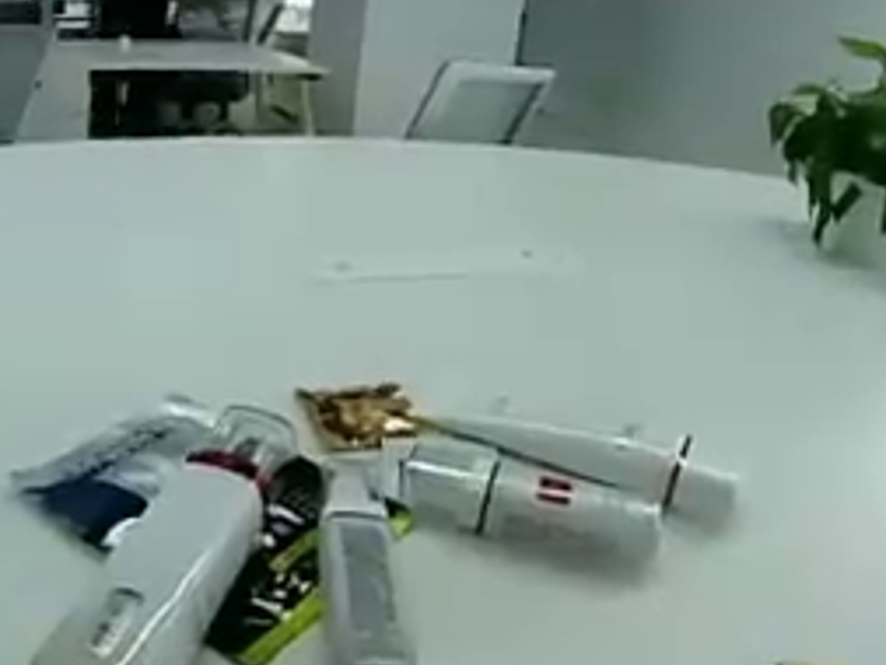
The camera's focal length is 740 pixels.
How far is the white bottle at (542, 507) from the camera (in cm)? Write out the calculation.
Actual span ≈ 12.6 cm
Edge pixels: (400, 467), (656, 540)
Span in the image = sqrt((656 - 400)^2 + (540 - 467)^2) = 266 px
Distance from the camera = focal length * actual span / span in the image = 740 * 12.6 / 266 = 35.1 cm
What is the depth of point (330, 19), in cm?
301.7
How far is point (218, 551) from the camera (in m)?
0.267
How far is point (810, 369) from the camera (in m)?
0.560
